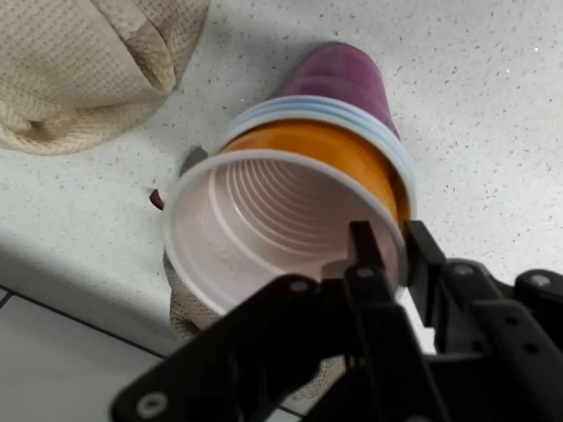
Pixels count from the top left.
[request] Estimate how far from the lens pixel (x=401, y=279) is.
[reply] 15.8 centimeters
[request] Estimate how far from the lens pixel (x=532, y=247) is.
[reply] 33.6 centimeters
[request] Estimate how far from the lens pixel (x=74, y=355) is.
[reply] 49.7 centimeters
[request] Estimate how far from the lens pixel (x=11, y=263) is.
[reply] 48.6 centimeters
[request] Estimate how far from the lens pixel (x=151, y=25) is.
[reply] 27.9 centimeters
[request] Estimate how far from the lens pixel (x=178, y=378) is.
[reply] 9.1 centimeters
